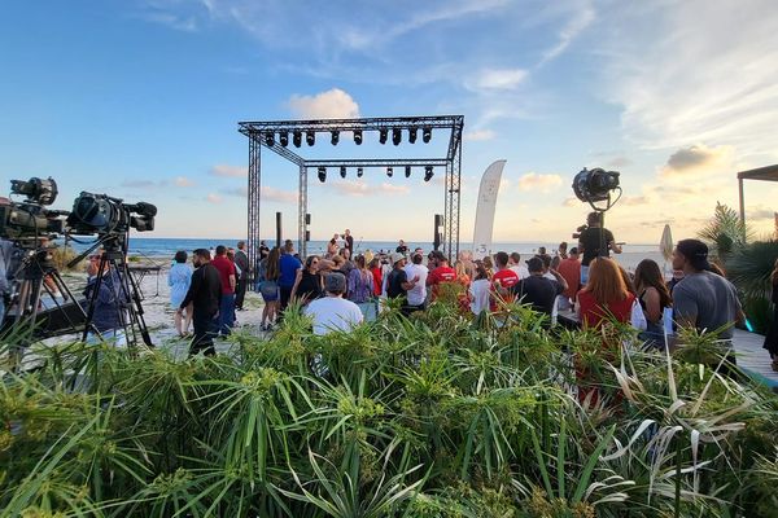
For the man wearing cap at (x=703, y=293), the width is 55 cm.
